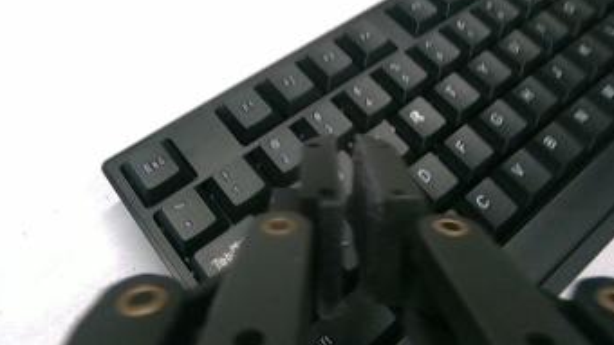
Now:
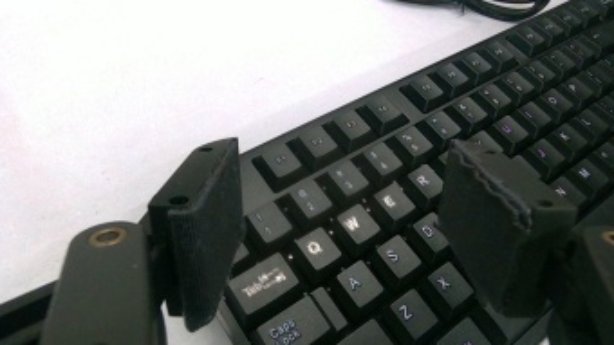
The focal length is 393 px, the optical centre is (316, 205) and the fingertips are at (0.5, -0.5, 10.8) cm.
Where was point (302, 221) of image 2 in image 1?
[276, 175]
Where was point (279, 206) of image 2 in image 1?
[249, 162]
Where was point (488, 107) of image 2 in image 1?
[491, 23]
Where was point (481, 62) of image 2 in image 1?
out of view
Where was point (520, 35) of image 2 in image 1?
out of view
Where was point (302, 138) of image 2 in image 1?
[272, 79]
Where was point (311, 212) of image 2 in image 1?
[286, 165]
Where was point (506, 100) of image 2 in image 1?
[513, 12]
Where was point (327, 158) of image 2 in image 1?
[302, 100]
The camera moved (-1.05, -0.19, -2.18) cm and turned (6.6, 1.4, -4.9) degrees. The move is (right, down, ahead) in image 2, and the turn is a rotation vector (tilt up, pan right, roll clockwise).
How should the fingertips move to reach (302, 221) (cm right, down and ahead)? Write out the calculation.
Match in image 1: (276, 175)
Lens distortion: small
Corrected for the turn = (276, 175) rotated by (-6.6, -1.4, 4.9) degrees = (267, 217)
Parallax in x = 267 - 302 = -35 px
Pixels from centre = 267 - 316 = -49 px
Depth = (focal length * move right - pixels from centre * move ahead) / parallax = (393 * (-1.05) - (-49) * (-2.18)) / (-35) = (-412.65 - 106.82) / (-35) = -519.47 / (-35) = 14.8 cm
Right of the camera = (x - centre x) * depth / focal length = (302 - 316) * 14.8 / 393 = -0.5 cm
Down from the camera = (y - centre y) * depth / focal length = (221 - 205) * 14.8 / 393 = 0.6 cm
Offset = (right, down, depth) - fingertips = (-0.5, 0.6, 14.8) - (0.5, -0.5, 10.8) = (-1.0, 1.1, 4.0) cm
Between the fingers? no
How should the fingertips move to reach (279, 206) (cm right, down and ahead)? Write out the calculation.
Match in image 1: (249, 162)
Lens distortion: small
Corrected for the turn = (249, 162) rotated by (-6.6, -1.4, 4.9) degrees = (242, 201)
Parallax in x = 242 - 279 = -37 px
Pixels from centre = 242 - 316 = -74 px
Depth = (focal length * move right - pixels from centre * move ahead) / parallax = (393 * (-1.05) - (-74) * (-2.18)) / (-37) = (-412.65 - 161.32) / (-37) = -573.97 / (-37) = 15.5 cm
Right of the camera = (x - centre x) * depth / focal length = (279 - 316) * 15.5 / 393 = -1.5 cm
Down from the camera = (y - centre y) * depth / focal length = (206 - 205) * 15.5 / 393 = 0.0 cm
Offset = (right, down, depth) - fingertips = (-1.5, 0.0, 15.5) - (0.5, -0.5, 10.8) = (-2.0, 0.5, 4.7) cm
Between the fingers? no
